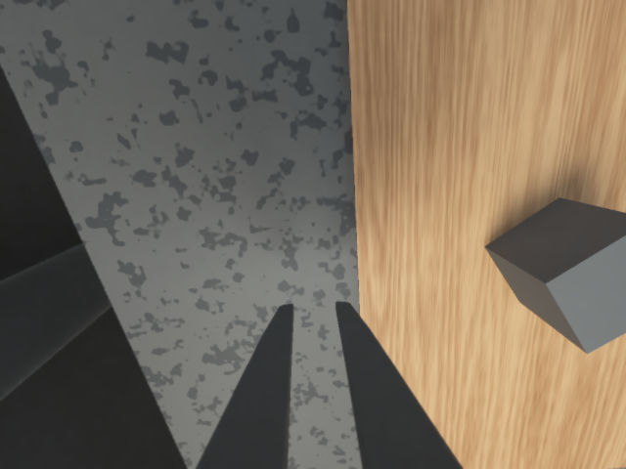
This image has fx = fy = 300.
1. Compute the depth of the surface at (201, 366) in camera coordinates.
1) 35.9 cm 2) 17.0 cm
2
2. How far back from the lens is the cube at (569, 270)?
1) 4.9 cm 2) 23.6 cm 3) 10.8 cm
3
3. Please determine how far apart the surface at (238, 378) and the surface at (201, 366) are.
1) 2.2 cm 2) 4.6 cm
1
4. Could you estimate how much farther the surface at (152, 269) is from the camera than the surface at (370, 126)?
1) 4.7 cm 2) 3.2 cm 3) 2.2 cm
3
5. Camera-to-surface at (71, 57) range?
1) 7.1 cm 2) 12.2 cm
2
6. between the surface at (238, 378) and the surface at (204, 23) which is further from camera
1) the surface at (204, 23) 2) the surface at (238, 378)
2
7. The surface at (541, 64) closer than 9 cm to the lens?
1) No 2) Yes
1
